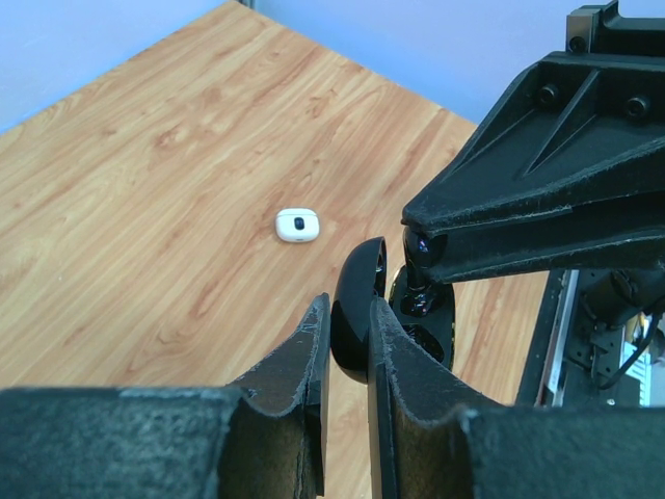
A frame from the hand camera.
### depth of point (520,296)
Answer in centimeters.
59.1 centimeters

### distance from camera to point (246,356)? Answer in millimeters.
479 millimeters

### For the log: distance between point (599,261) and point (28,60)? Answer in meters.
0.665 meters

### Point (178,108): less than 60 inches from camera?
yes

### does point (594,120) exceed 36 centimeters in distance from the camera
no

